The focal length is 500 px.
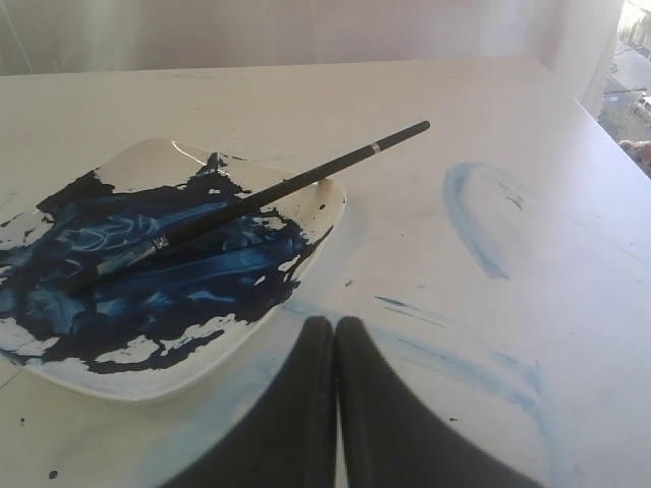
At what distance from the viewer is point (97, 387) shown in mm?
271

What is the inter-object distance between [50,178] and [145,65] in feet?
1.21

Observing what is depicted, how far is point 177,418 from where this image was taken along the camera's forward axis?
27.3 cm

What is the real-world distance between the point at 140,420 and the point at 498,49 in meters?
0.69

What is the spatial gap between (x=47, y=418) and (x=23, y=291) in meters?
0.11

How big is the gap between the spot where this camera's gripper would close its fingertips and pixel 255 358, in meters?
0.19

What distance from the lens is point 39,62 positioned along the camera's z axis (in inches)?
31.66

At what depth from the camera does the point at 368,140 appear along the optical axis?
20.36 inches

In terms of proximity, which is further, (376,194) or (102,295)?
(376,194)

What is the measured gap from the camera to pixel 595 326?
0.31m

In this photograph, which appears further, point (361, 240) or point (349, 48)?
point (349, 48)

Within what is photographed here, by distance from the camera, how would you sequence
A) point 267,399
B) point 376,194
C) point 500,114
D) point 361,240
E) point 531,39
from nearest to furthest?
point 267,399 < point 361,240 < point 376,194 < point 500,114 < point 531,39

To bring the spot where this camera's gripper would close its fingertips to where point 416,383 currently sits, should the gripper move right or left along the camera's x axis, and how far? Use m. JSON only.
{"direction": "right", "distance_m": 0.050}

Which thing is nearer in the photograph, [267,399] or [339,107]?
[267,399]

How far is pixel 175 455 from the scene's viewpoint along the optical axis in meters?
0.26

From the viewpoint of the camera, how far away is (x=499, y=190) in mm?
435

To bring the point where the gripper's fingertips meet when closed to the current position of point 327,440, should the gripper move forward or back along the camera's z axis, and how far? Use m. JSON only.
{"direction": "back", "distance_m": 0.035}

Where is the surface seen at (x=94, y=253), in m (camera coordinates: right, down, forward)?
(-0.174, 0.023, 0.381)

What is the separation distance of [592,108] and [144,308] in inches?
29.13

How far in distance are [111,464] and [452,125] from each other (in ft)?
1.43

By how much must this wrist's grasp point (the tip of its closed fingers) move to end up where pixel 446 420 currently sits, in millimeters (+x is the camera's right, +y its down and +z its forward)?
(62, 70, 146)

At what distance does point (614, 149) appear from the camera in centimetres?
48.1

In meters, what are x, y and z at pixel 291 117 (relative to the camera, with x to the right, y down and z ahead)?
(-0.038, -0.120, 0.568)

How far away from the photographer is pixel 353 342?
103mm

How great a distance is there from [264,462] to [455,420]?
0.23 metres

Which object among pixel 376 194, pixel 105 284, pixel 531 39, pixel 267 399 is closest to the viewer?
pixel 267 399

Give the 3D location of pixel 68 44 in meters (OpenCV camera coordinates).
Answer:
(-0.395, -0.277, 0.782)
